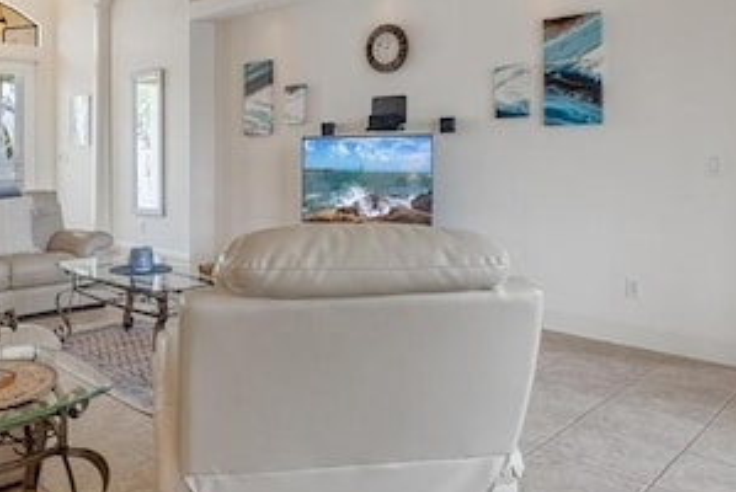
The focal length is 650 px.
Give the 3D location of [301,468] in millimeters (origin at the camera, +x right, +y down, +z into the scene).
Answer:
(-167, 494, 1573)

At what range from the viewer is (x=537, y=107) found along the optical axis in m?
4.73

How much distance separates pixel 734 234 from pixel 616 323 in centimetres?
86

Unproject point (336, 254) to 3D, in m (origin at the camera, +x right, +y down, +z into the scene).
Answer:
(-0.08, 0.01, 1.47)

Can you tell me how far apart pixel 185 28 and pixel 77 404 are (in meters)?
5.25

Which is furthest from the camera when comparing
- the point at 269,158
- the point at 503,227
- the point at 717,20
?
the point at 269,158

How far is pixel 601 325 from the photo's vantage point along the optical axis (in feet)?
15.4

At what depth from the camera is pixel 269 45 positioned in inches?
235

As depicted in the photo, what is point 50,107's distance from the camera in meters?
7.82

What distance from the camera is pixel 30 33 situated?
759cm

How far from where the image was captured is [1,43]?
7.30 metres

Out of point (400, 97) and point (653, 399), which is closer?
point (653, 399)

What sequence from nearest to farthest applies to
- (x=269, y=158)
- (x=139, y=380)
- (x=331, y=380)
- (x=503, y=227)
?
(x=331, y=380) → (x=139, y=380) → (x=503, y=227) → (x=269, y=158)

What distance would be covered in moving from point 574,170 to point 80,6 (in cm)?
615

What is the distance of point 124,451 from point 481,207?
126 inches

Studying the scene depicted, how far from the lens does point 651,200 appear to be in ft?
14.5

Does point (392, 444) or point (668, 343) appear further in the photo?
point (668, 343)

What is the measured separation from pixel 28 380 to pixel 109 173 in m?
5.74

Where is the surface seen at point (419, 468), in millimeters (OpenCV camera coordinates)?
(97, 506, 1682)

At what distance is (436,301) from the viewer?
1524 mm

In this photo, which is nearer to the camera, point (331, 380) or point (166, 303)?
point (331, 380)

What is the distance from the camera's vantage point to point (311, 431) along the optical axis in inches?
60.6

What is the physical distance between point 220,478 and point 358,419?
0.33 metres
